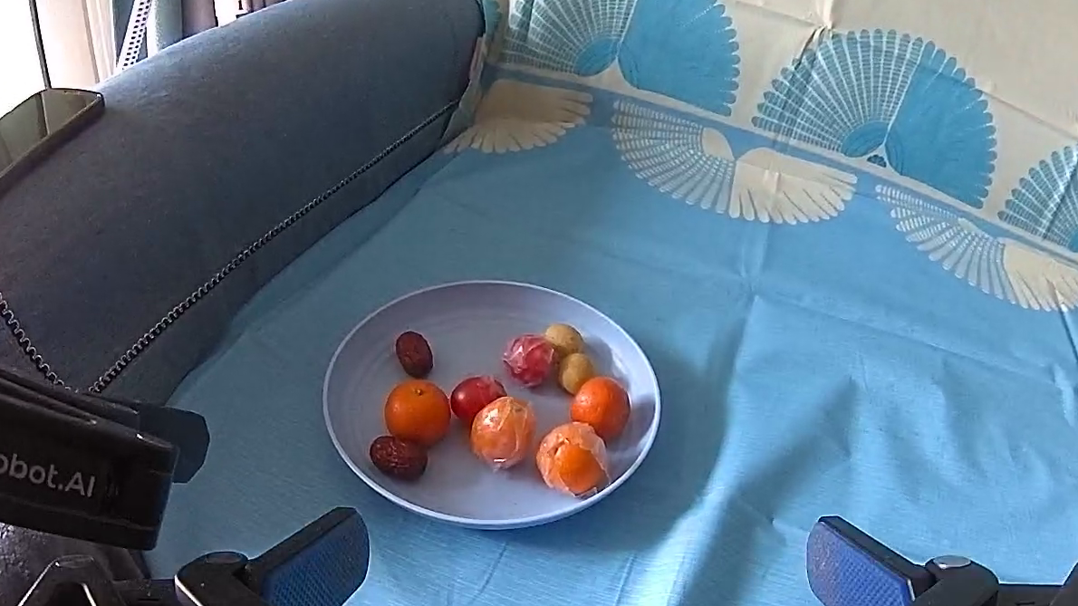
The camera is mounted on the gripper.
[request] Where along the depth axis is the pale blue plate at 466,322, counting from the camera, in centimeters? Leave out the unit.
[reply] 44.6
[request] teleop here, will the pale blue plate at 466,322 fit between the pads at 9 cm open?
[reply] no
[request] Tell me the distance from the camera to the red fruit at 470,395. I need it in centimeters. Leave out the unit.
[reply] 37.8
